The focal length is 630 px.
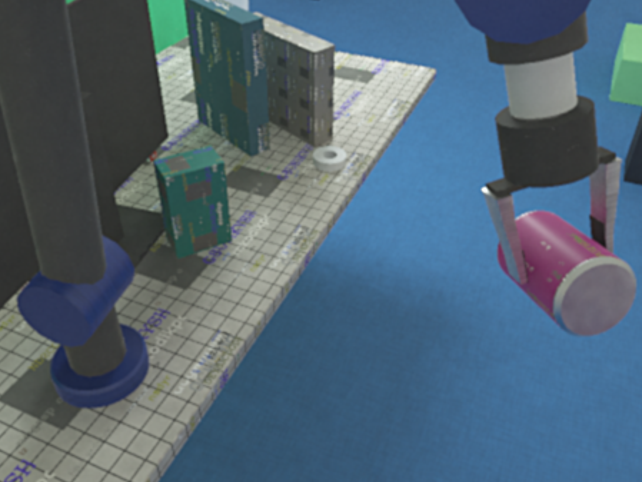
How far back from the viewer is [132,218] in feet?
3.699

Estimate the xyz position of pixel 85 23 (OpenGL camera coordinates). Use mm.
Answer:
(-348, 320, -911)

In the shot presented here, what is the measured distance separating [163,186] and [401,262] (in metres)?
1.120

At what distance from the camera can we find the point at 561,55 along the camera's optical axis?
1.451ft

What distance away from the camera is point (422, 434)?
4.923 feet

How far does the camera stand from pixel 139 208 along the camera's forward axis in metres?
1.168

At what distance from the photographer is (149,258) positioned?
1.058m

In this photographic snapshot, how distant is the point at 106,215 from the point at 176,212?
4.73 inches

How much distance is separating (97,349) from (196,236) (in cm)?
29.8

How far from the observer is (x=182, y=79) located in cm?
160.5

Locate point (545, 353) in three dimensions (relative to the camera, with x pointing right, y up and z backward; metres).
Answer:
(0.596, -0.299, -1.692)

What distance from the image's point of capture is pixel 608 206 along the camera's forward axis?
1.745ft

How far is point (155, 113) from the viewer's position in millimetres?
1159

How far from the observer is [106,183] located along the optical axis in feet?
3.288

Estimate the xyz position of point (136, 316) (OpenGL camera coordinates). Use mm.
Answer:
(-278, -114, -954)

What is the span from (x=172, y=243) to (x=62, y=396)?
31.8 centimetres
